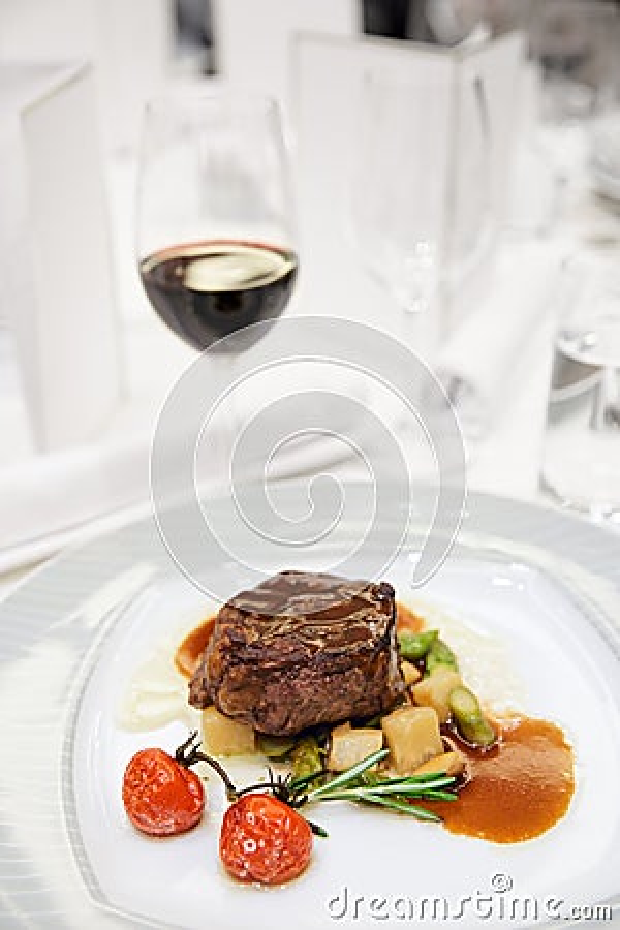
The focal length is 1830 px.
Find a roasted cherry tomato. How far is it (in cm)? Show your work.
Location: (162, 794)
Edge pixels: (133, 757), (189, 829)
Apparent span = sqrt((189 - 133)**2 + (829 - 757)**2) = 91 px
Actual span ~ 3.4 cm
Distance = focal length * actual span / apparent span = 1830 * 3.4 / 91 = 68.4 cm
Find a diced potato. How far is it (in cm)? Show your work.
Location: (412, 738)
Edge pixels: (404, 773), (418, 707)
Apparent span = sqrt((418 - 404)**2 + (773 - 707)**2) = 67 px
Actual span ~ 2.6 cm
Distance = focal length * actual span / apparent span = 1830 * 2.6 / 67 = 71.0 cm
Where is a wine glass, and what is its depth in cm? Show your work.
Location: (418, 193)
Edge pixels: (418, 81), (426, 358)
Apparent span = sqrt((426 - 418)**2 + (358 - 81)**2) = 277 px
Actual span ~ 14.7 cm
Distance = focal length * actual span / apparent span = 1830 * 14.7 / 277 = 97.1 cm
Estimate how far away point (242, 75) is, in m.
1.366
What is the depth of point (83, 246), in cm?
96.2
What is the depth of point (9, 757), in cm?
69.9
